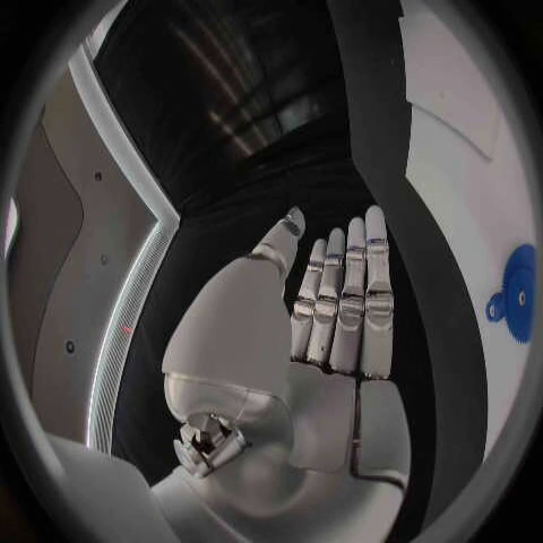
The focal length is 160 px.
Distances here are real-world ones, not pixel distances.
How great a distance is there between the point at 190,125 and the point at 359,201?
1.246m

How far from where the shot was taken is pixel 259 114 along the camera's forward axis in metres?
0.881

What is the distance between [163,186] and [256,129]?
3.101ft

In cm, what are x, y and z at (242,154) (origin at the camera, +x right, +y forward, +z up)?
(-24.7, 108.0, 75.9)

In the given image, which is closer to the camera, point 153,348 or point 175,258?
point 153,348

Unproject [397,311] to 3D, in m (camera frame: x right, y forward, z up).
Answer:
(0.456, 0.457, -0.112)

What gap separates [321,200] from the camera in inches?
31.92

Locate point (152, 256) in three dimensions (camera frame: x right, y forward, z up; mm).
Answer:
(-1078, 1123, 125)

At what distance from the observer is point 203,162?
1.091 meters

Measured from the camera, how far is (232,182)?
1218 mm

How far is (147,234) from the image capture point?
3.549 feet

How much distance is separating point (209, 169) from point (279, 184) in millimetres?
640

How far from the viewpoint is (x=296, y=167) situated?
1030 millimetres

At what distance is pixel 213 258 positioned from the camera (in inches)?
36.44

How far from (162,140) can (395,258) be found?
1.679m

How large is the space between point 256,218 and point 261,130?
579mm

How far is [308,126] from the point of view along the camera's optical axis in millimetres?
927

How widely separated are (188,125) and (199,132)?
10.7 cm

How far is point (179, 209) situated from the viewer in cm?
136.5
